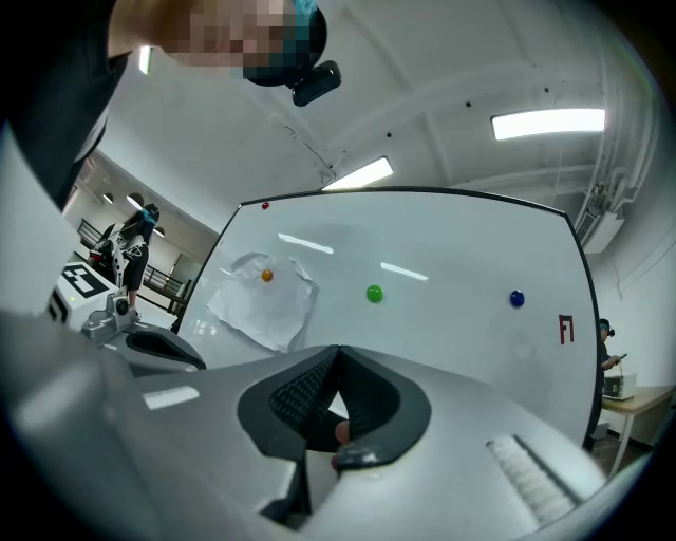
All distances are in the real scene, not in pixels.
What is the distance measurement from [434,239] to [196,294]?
2.417 feet

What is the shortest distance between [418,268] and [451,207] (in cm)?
18.9

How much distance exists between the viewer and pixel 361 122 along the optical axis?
1652 mm

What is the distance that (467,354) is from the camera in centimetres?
18.9

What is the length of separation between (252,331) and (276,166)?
8.540 ft

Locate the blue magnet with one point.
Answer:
(517, 299)

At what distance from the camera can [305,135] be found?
1.93 metres

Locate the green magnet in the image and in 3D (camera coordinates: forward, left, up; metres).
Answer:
[375,295], at (0.277, -0.065, -0.050)

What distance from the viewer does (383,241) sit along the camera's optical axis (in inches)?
12.90

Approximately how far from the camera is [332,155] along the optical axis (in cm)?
217.8

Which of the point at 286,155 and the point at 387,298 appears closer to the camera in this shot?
the point at 387,298

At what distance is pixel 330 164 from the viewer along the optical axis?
89.77 inches

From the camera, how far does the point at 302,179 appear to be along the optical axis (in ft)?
7.33

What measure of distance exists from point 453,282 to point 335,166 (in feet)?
8.39

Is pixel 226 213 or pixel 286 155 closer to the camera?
pixel 286 155

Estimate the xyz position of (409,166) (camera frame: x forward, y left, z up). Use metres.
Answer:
(2.030, -1.046, 1.508)

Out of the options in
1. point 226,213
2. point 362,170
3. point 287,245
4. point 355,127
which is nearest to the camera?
point 287,245

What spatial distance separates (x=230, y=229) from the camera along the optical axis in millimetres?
561

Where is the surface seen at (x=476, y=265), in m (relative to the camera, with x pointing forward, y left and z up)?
(0.245, -0.259, 0.003)
